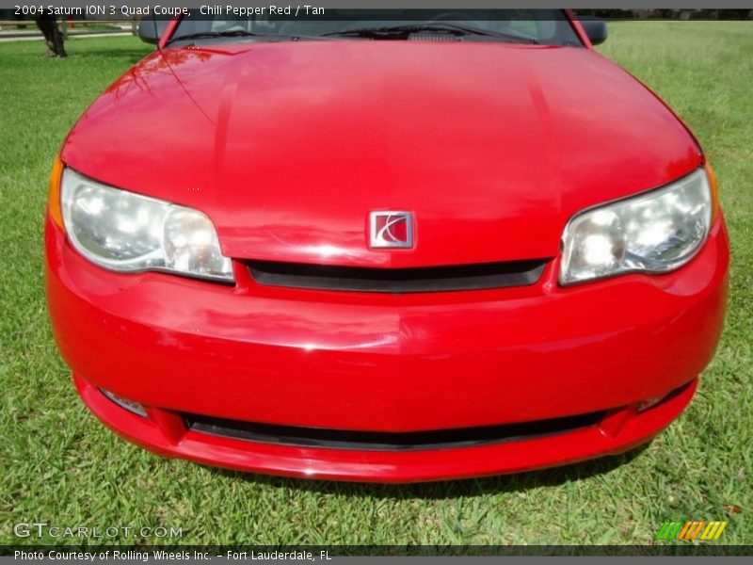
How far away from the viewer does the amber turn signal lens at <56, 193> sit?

244cm

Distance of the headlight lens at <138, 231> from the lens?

228cm

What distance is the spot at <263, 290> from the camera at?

221cm

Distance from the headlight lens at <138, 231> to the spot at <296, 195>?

37cm

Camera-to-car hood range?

236cm

